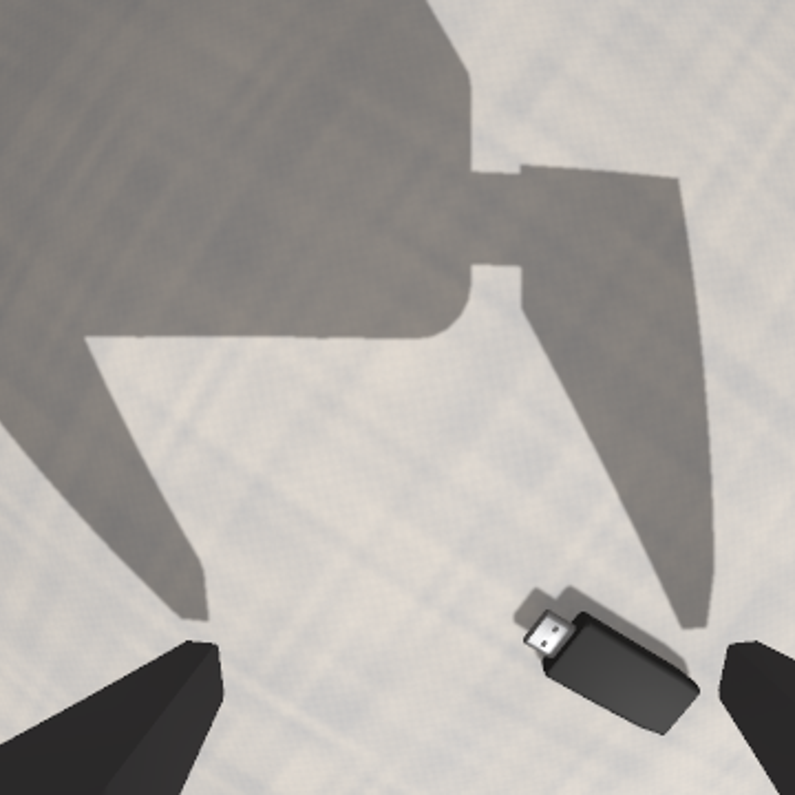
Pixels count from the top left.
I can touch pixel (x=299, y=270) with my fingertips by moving 3.3 centimetres to the left, 7.4 centimetres up and 1.4 centimetres forward.
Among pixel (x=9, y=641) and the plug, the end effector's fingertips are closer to the plug.
